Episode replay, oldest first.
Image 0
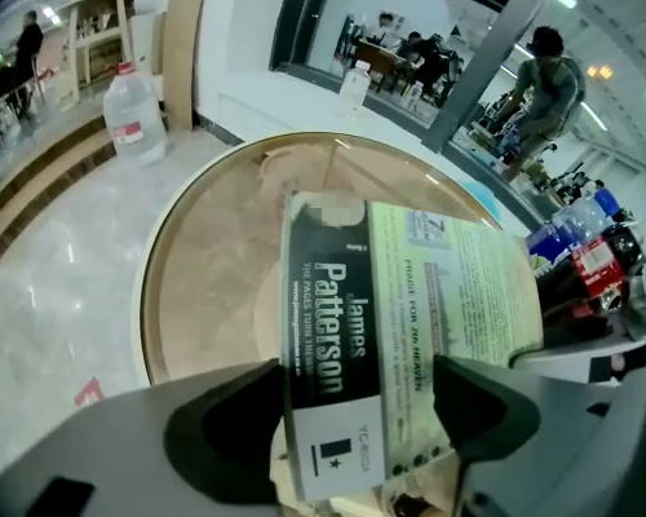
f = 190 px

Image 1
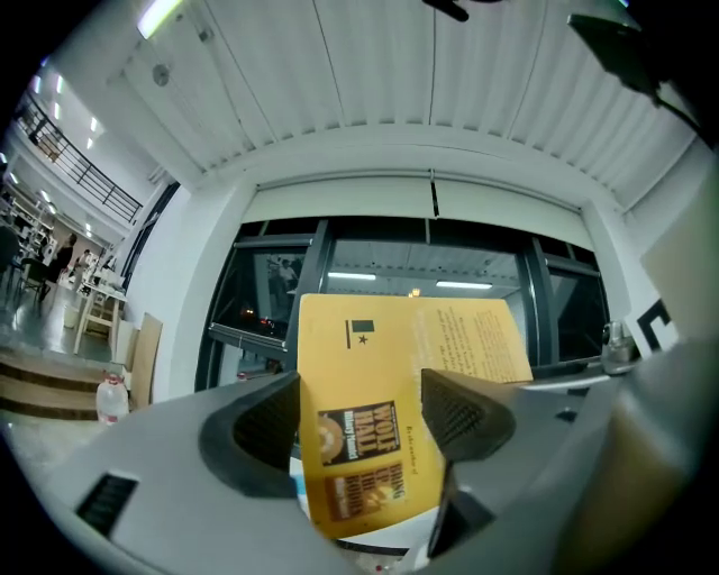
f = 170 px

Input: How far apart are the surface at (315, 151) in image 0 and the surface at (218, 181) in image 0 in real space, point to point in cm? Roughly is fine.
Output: 20
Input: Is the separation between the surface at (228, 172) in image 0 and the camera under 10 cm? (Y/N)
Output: N.
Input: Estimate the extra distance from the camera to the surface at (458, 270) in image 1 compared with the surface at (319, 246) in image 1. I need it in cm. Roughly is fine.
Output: 207
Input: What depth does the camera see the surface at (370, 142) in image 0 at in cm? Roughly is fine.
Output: 37
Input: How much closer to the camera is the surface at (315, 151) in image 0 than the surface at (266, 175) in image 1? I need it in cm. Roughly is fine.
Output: 102
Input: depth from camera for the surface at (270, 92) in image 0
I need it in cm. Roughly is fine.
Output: 66
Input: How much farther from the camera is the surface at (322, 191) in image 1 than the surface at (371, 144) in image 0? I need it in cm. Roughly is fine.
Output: 92
